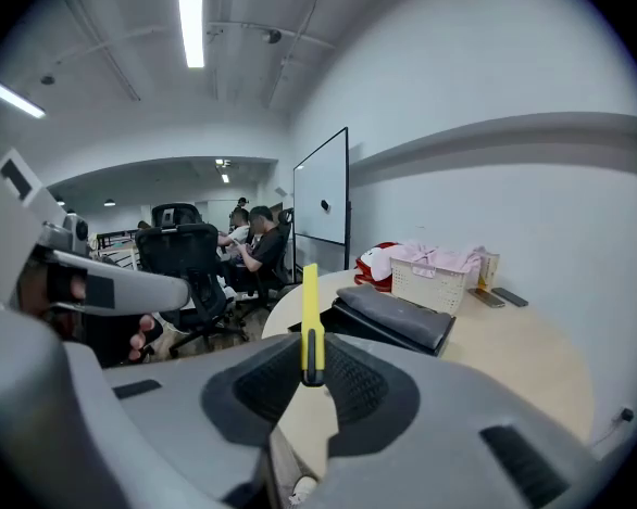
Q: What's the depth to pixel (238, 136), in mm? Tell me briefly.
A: The camera is separated from pixel (238, 136) by 2274 mm.
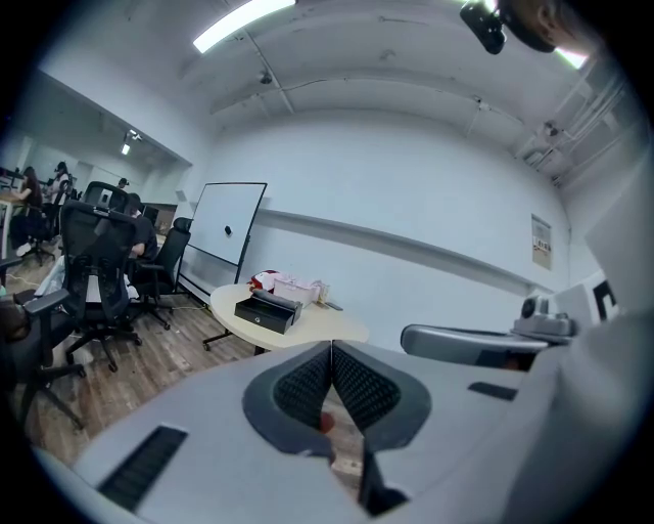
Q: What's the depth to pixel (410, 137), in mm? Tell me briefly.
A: The camera is separated from pixel (410, 137) by 1244 mm.
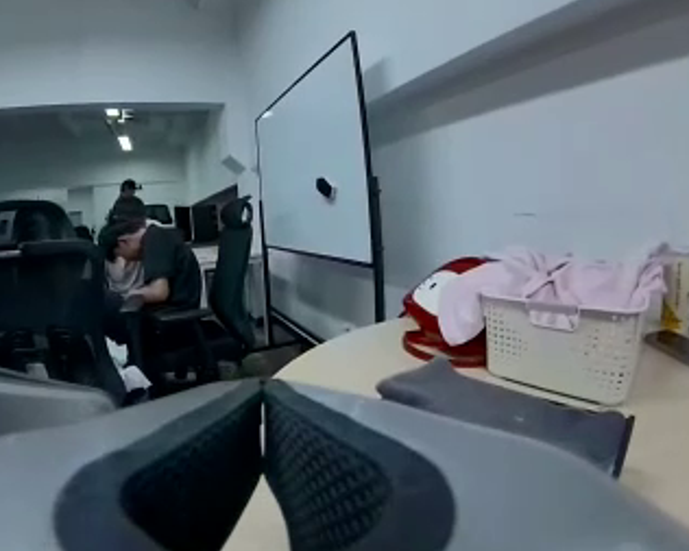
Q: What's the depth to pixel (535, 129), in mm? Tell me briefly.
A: The camera is separated from pixel (535, 129) by 873 mm.
